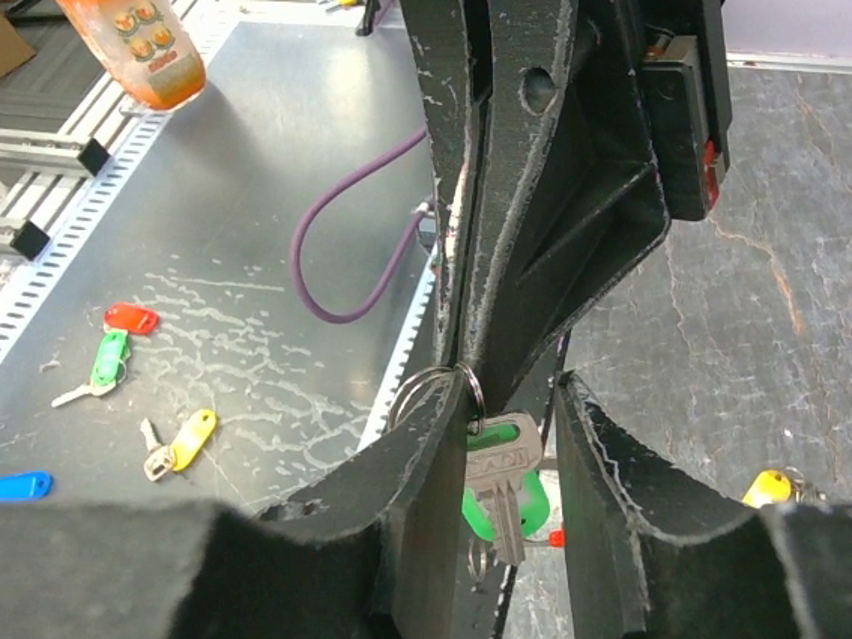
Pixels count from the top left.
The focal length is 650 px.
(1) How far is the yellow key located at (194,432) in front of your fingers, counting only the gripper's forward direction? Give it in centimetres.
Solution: 15.5
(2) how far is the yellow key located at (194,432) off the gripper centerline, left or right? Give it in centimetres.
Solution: 23.9 to the left
